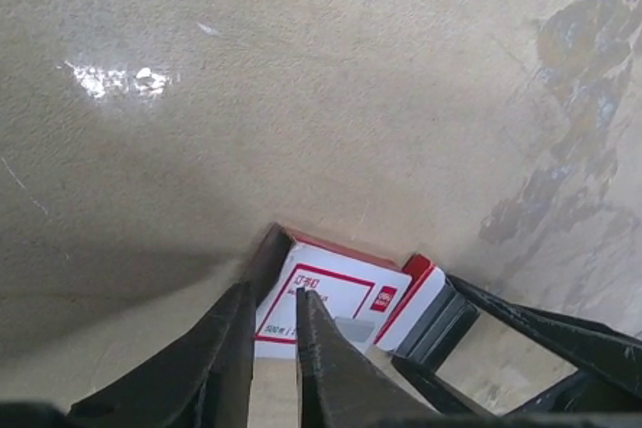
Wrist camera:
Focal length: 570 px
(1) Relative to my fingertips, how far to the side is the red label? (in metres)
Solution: Something like 0.038 m right.
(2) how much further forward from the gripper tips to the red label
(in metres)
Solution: About 0.029 m.
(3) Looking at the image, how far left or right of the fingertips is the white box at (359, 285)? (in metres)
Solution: Estimate: 0.026 m right.
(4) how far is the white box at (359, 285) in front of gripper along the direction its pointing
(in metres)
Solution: About 0.023 m along the axis.
